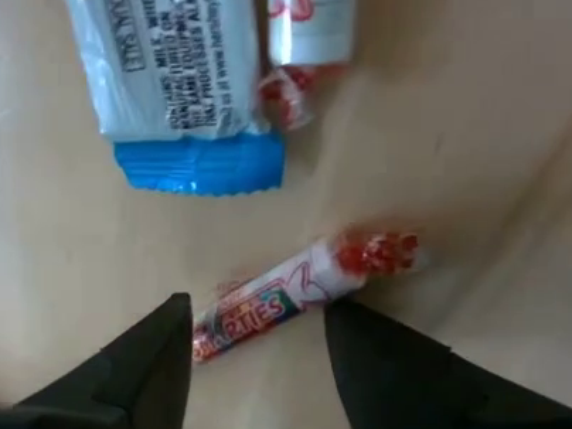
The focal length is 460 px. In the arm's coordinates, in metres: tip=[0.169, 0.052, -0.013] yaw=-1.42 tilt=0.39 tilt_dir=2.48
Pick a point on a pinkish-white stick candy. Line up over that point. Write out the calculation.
Pinkish-white stick candy: pixel (299, 292)
Going straight down, the gripper lands at: (263, 312)
Offset right in the picture: about 0.009 m
Offset up in the picture: about 0.010 m
Picture right, in the arm's axes = (cos(yaw), sin(yaw)) = (cos(-1.42), sin(-1.42)) = (0.150, -0.989)
Picture up, in the arm's axes = (-sin(yaw), cos(yaw)) = (0.989, 0.150)
Move = offset right * picture right + offset up * picture up = 0.009 * (0.150, -0.989) + 0.010 * (0.989, 0.150) = (0.011, -0.007) m
Target = tip + move = (0.169, 0.052) + (0.011, -0.007) = (0.180, 0.045) m
Distance to move = sqrt(0.011^2 + (-0.007)^2) = 0.013 m
Lined up before the move (within 0.02 m)? 0.013 < 0.02, so yes
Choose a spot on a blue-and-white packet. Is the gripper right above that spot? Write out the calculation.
Blue-and-white packet: pixel (174, 71)
Going straight down, the gripper lands at: (263, 312)
Offset right in the picture: about -0.013 m
Offset up in the picture: about 0.059 m
Picture right, in the arm's axes = (cos(yaw), sin(yaw)) = (cos(-1.42), sin(-1.42)) = (0.150, -0.989)
Picture up, in the arm's axes = (-sin(yaw), cos(yaw)) = (0.989, 0.150)
Move = offset right * picture right + offset up * picture up = -0.013 * (0.150, -0.989) + 0.059 * (0.989, 0.150) = (0.056, 0.022) m
Target = tip + move = (0.169, 0.052) + (0.056, 0.022) = (0.225, 0.074) m
Distance to move = sqrt(0.056^2 + 0.022^2) = 0.060 m
Lined up (within 0.02 m)? 0.060 >= 0.02, so no
